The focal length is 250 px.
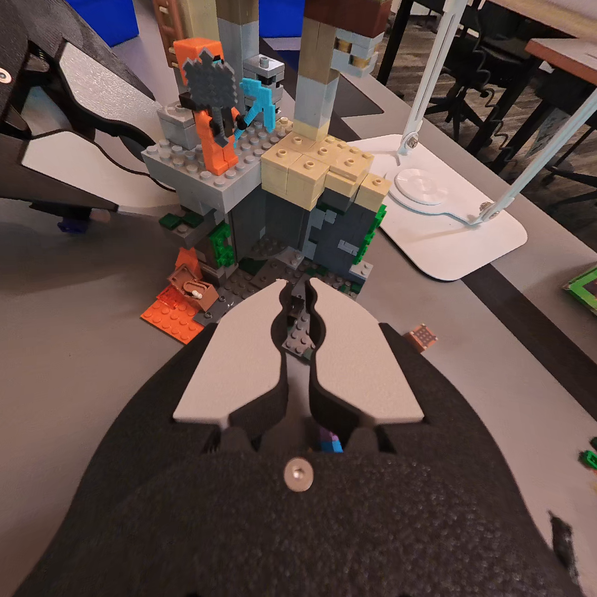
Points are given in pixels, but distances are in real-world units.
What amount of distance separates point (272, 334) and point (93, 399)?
13.5cm

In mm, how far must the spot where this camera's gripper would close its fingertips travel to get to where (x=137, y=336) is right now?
118

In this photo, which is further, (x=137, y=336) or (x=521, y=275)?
(x=521, y=275)

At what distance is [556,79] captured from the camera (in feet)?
3.427

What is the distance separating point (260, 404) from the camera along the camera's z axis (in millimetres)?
68

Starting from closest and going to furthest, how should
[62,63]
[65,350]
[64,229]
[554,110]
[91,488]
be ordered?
[91,488]
[62,63]
[65,350]
[64,229]
[554,110]

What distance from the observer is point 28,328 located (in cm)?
16.4

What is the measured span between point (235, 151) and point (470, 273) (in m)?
0.237

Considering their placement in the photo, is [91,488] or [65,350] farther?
[65,350]

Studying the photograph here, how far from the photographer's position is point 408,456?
0.056 metres

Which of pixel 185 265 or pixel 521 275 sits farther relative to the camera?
pixel 521 275

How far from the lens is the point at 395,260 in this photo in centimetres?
24.0

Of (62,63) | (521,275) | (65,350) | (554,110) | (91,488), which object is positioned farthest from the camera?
(554,110)

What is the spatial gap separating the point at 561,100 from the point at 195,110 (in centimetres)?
166.1

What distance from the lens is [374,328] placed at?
0.093 m

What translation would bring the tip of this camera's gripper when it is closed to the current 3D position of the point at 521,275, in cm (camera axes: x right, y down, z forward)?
(22.5, -1.5, 10.9)

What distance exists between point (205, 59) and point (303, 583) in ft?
0.429

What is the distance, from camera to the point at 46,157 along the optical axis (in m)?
0.127

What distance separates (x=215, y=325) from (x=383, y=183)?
12.2 cm

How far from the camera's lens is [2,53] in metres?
0.112

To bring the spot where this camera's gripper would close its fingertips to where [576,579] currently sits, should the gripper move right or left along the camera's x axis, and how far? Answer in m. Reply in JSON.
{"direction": "right", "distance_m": 0.150}

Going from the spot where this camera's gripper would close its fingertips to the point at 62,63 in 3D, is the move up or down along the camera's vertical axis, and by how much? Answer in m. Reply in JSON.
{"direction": "up", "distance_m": 0.109}

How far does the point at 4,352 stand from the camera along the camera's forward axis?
0.155 metres

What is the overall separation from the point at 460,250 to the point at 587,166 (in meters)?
2.948

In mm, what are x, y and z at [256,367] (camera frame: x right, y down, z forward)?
(-13, 21, 77)

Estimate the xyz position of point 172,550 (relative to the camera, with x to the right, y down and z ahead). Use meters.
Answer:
(-0.020, 0.040, 0.040)

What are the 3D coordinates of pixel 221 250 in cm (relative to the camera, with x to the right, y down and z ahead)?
(-4.9, -3.0, 16.0)
